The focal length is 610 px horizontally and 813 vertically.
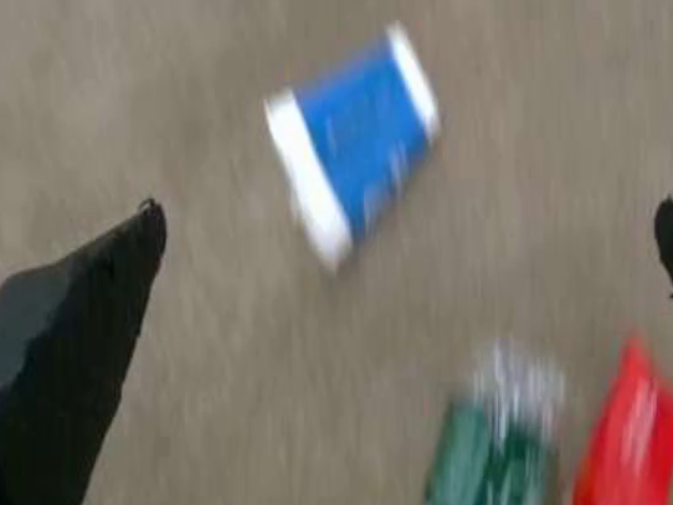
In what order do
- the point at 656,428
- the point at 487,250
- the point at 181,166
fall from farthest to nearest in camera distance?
1. the point at 181,166
2. the point at 487,250
3. the point at 656,428

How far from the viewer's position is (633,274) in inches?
13.65

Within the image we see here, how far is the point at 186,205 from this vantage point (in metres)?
0.522

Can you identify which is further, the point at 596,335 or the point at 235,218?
the point at 235,218

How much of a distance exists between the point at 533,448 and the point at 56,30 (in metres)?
0.622

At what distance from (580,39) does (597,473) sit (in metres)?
0.226

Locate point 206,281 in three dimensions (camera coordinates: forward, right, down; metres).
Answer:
(0.490, -0.104, 0.016)

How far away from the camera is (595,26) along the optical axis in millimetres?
401

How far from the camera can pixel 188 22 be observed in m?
0.590

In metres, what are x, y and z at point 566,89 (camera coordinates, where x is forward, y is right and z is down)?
(0.398, 0.157, -0.084)

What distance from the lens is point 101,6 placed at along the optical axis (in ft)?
2.171

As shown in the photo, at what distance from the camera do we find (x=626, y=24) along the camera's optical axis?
0.392 meters

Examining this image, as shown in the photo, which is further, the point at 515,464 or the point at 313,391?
the point at 313,391

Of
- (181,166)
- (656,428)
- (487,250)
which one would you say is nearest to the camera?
(656,428)

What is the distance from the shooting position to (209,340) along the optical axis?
0.472 meters

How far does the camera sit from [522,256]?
38.0 cm

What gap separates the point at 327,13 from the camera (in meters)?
0.514

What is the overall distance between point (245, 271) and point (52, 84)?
1.096 feet

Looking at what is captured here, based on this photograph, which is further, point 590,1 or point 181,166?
point 181,166

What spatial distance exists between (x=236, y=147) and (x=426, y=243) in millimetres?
190

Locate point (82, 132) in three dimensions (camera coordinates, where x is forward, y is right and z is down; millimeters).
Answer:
(612, -256, -92)

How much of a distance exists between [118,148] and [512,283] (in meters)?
0.390

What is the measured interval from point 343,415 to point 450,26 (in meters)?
0.233
